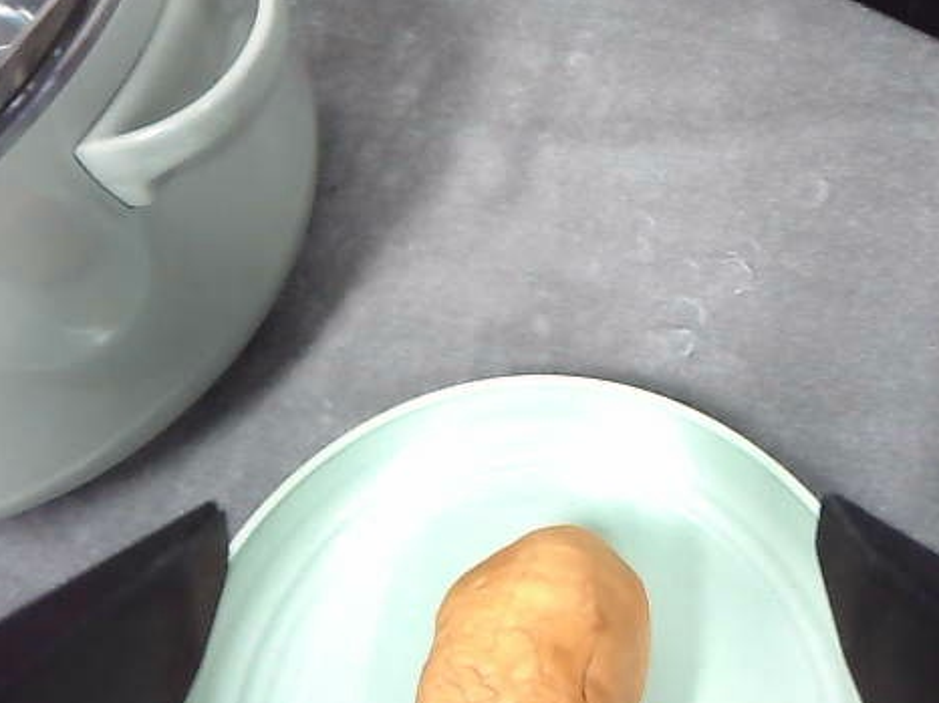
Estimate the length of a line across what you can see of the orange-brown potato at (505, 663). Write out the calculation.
True span ≈ 5.3 cm
Opposite edges: (431, 653), (643, 684)
Apparent span = √((643 − 431)² + (684 − 653)²) = 214 px
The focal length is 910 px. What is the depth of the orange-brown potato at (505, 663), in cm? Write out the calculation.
Depth = focal length × true span ÷ apparent span = 910 × 5.3 ÷ 214 = 22.5 cm
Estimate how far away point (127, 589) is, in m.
0.098
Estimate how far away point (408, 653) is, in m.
0.266
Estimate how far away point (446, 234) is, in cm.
33.7
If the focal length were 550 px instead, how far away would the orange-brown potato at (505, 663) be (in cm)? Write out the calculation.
Depth = focal length × true span ÷ apparent span = 550 × 5.3 ÷ 214 = 13.6 cm
